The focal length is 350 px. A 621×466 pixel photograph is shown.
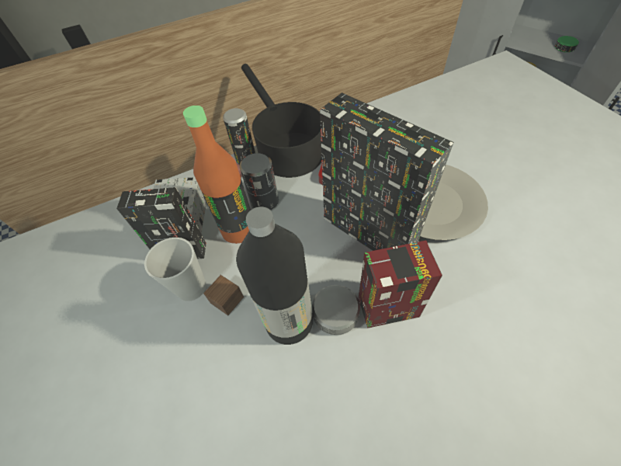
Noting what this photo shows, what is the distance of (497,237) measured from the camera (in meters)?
0.715

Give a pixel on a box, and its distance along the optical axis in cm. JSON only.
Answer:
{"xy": [161, 217], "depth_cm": 60.6}

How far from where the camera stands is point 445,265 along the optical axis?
685 millimetres

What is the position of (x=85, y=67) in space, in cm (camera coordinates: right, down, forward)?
(-53.2, -39.3, 82.3)

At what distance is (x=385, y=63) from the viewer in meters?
1.234

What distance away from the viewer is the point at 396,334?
612mm

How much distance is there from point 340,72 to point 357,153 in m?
0.755

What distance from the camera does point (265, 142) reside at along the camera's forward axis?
91.0cm

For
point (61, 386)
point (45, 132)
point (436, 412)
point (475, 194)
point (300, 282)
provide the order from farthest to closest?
1. point (45, 132)
2. point (475, 194)
3. point (61, 386)
4. point (436, 412)
5. point (300, 282)

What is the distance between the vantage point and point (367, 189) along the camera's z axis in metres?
0.588

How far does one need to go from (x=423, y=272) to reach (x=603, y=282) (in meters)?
0.412

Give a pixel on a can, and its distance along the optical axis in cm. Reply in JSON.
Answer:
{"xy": [335, 309], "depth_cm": 60.8}

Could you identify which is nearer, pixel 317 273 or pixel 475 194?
pixel 317 273

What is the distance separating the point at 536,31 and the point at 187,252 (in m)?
1.940

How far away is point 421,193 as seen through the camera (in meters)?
0.507

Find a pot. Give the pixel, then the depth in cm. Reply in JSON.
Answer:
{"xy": [286, 133], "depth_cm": 93.2}

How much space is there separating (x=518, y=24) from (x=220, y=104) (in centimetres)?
158.9

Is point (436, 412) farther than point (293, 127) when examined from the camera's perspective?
No

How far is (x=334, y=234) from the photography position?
741 millimetres

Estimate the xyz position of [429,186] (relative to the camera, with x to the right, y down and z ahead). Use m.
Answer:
(0.174, -0.067, 0.507)

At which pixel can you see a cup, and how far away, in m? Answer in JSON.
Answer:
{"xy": [173, 263], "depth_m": 0.658}
